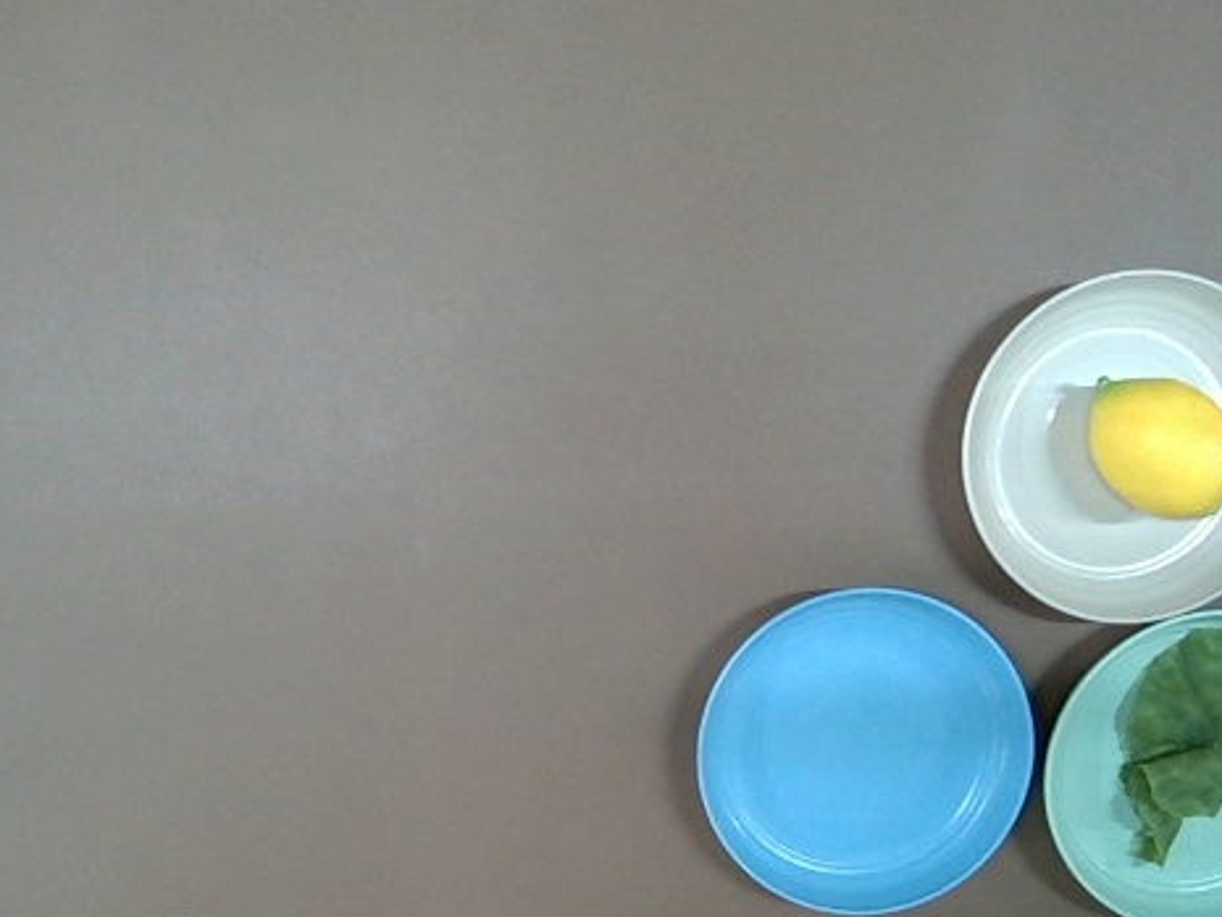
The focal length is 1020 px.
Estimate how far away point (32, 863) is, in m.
0.64
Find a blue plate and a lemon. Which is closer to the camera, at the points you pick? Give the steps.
Blue plate: at (868, 729), depth: about 61.4 cm
Lemon: at (1168, 447), depth: about 53.6 cm
Comparison: 53.6 < 61.4
Answer: lemon
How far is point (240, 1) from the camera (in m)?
0.56
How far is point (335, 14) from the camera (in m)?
0.56
